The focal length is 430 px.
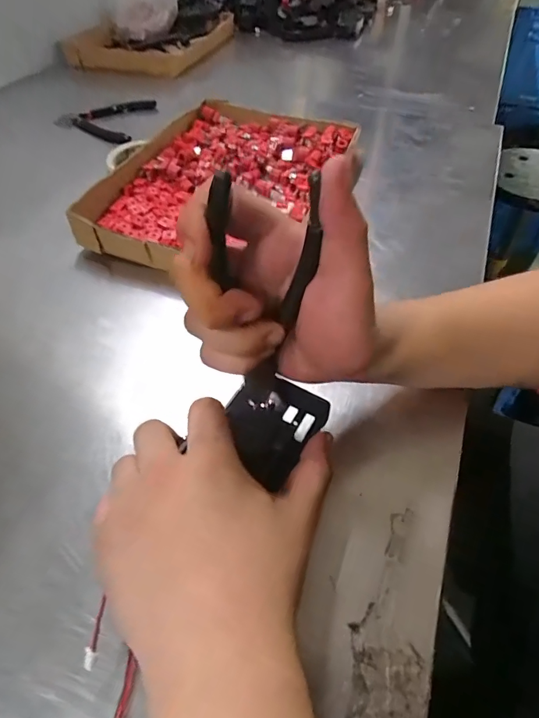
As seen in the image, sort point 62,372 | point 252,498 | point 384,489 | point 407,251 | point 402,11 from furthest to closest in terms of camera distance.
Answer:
point 402,11, point 62,372, point 407,251, point 384,489, point 252,498

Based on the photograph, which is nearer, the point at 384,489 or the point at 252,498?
the point at 252,498

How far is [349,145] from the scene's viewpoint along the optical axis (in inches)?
20.70

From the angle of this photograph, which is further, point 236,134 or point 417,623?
point 236,134

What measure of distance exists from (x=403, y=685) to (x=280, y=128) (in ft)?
1.958

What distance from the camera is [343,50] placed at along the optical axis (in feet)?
3.105

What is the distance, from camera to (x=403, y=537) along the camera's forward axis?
26.3cm

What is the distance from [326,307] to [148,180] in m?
0.383

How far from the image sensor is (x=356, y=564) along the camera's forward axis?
0.825 ft

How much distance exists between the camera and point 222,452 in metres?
0.216

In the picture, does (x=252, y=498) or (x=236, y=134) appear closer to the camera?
(x=252, y=498)

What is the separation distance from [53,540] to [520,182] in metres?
1.294

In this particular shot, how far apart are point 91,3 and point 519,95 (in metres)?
1.672

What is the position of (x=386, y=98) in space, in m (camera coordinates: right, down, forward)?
(0.190, -0.425, 0.692)

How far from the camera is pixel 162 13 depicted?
2.980ft

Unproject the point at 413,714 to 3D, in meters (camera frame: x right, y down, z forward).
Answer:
(0.071, 0.176, 0.210)

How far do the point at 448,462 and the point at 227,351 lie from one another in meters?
0.172

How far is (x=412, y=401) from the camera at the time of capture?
1.014 ft

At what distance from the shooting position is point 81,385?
738 millimetres

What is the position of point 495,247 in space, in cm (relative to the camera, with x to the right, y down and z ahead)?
(86.9, -42.8, 163.4)

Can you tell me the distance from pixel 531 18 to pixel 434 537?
7.000 feet

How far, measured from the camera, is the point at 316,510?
0.742ft

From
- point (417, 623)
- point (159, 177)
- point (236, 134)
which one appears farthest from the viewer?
point (236, 134)
